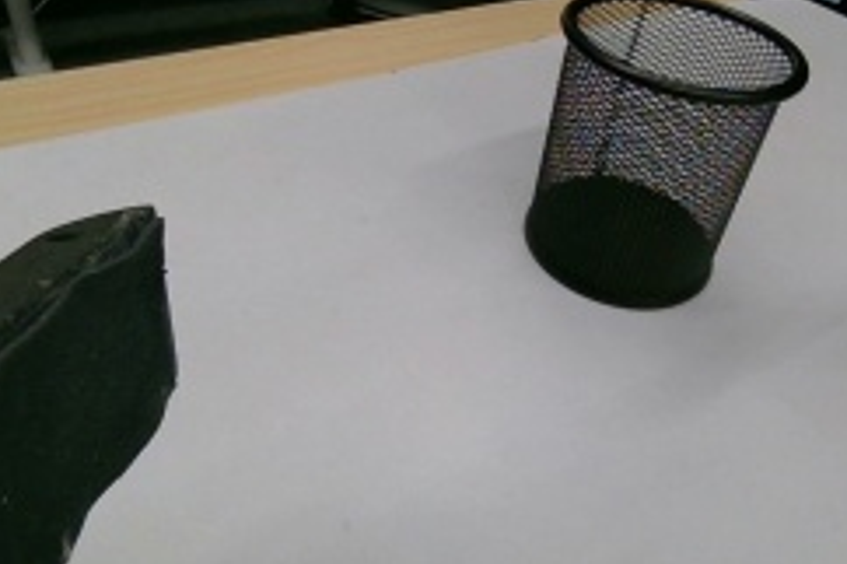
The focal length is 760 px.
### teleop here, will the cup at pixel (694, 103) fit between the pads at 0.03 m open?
nope

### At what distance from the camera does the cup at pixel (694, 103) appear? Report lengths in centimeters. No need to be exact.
25 cm

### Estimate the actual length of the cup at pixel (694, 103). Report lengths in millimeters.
129 mm

